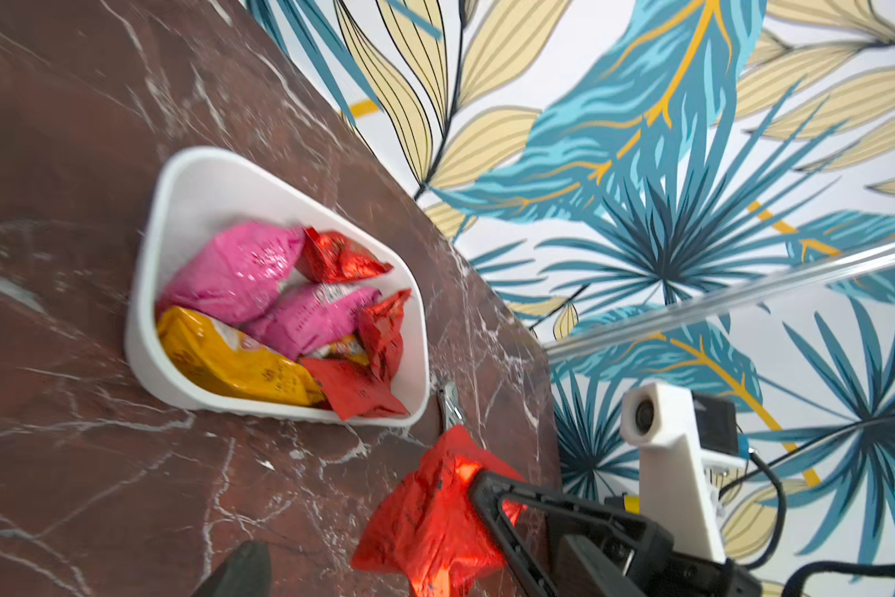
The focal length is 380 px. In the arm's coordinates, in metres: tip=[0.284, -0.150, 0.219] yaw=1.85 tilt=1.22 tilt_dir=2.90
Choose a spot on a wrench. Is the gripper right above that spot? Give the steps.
Wrench: at (449, 400)
Going straight down, the gripper lands at: (104, 552)
Error right in the picture ≈ 0.319 m
Error up in the picture ≈ 0.163 m
Picture right, in the arm's axes = (cos(yaw), sin(yaw)) = (cos(1.85), sin(1.85)) = (-0.276, 0.961)
Picture up, in the arm's axes = (-sin(yaw), cos(yaw)) = (-0.961, -0.276)
Move = error right × picture right + error up × picture up = 0.319 × (-0.276, 0.961) + 0.163 × (-0.961, -0.276) = (-0.245, 0.262) m
Goal = tip + move = (0.284, -0.150) + (-0.245, 0.262) = (0.039, 0.112) m
Distance to move = √((-0.245)² + 0.262²) = 0.359 m
Lined up (within 0.02 m)? 0.359 ≥ 0.02, so no
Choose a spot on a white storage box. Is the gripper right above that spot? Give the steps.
White storage box: at (165, 194)
Going straight down, the gripper lands at: (104, 552)
Error right in the picture ≈ -0.045 m (measured in the arm's xy plane; from this camera angle, the point appears right of the landing spot)
Error up in the picture ≈ 0.169 m
Picture right, in the arm's axes = (cos(yaw), sin(yaw)) = (cos(1.85), sin(1.85)) = (-0.276, 0.961)
Picture up, in the arm's axes = (-sin(yaw), cos(yaw)) = (-0.961, -0.276)
Move = error right × picture right + error up × picture up = -0.045 × (-0.276, 0.961) + 0.169 × (-0.961, -0.276) = (-0.150, -0.090) m
Goal = tip + move = (0.284, -0.150) + (-0.150, -0.090) = (0.134, -0.240) m
Distance to move = √((-0.150)² + (-0.090)²) = 0.175 m
Lined up (within 0.02 m)? 0.175 ≥ 0.02, so no
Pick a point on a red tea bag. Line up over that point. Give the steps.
Red tea bag: at (423, 530)
Going straight down, the gripper lands at: (104, 552)
Error right in the picture ≈ 0.081 m
Error up in the picture ≈ 0.009 m
Picture right, in the arm's axes = (cos(yaw), sin(yaw)) = (cos(1.85), sin(1.85)) = (-0.276, 0.961)
Picture up, in the arm's axes = (-sin(yaw), cos(yaw)) = (-0.961, -0.276)
Move = error right × picture right + error up × picture up = 0.081 × (-0.276, 0.961) + 0.009 × (-0.961, -0.276) = (-0.031, 0.075) m
Goal = tip + move = (0.284, -0.150) + (-0.031, 0.075) = (0.253, -0.075) m
Distance to move = √((-0.031)² + 0.075²) = 0.081 m
Lined up before moving (within 0.02 m)? 0.081 ≥ 0.02, so no
